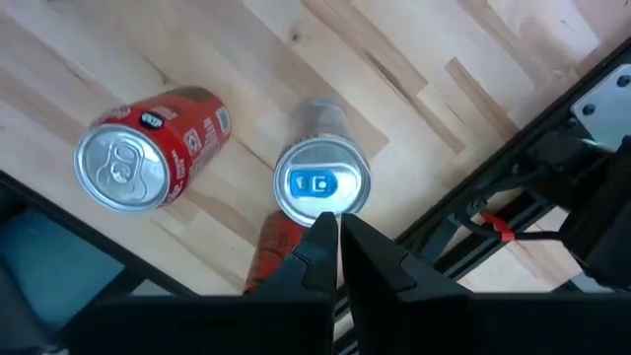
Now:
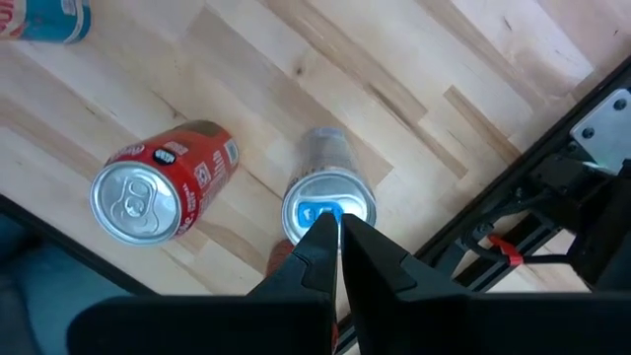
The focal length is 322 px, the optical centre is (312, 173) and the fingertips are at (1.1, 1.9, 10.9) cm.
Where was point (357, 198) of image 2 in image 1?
[351, 167]
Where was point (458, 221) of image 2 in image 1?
[453, 196]
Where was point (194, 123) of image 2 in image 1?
[184, 89]
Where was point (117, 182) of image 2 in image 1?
[102, 146]
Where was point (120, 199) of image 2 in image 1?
[106, 164]
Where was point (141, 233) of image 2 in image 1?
[128, 200]
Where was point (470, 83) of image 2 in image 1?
[473, 55]
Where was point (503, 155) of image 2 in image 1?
[501, 131]
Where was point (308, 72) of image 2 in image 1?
[304, 38]
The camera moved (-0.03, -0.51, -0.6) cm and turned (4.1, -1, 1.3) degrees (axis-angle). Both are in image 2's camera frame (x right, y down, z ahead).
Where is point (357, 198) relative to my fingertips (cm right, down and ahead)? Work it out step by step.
Match in image 1: (351, 167)
Lens distortion: small
Without the rotation = (351, 167) rotated by (-4.1, 1, -1.3) degrees = (357, 189)
Shift in y = 189 - 198 = -9 px, too small to triangulate
Depth by eye ~ 17.4 cm
Right of the camera = (x - centre x) * depth / focal length = (357 - 312) * 17.4 / 322 = 2.4 cm
Down from the camera = (y - centre y) * depth / focal length = (198 - 173) * 17.4 / 322 = 1.4 cm
From the fingertips = (right, down, depth) - fingertips = (2.4, 1.4, 17.4) - (1.1, 1.9, 10.9) = (1.3, -0.5, 6.5) cm
Between the fingers? no
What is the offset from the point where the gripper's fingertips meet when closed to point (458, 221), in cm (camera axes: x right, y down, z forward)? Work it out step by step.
Match in image 1: (453, 196)
Lens distortion: small
Without the rotation = (453, 196) rotated by (-4.1, 1, -1.3) degrees = (462, 216)
Shift in y = 216 - 221 = -5 px, too small to triangulate
Depth by eye ~ 31.3 cm
Right of the camera = (x - centre x) * depth / focal length = (458 - 312) * 31.3 / 322 = 14.2 cm
Down from the camera = (y - centre y) * depth / focal length = (221 - 173) * 31.3 / 322 = 4.7 cm
From the fingertips = (right, down, depth) - fingertips = (14.2, 4.7, 31.3) - (1.1, 1.9, 10.9) = (13.1, 2.8, 20.4) cm
Between the fingers? no
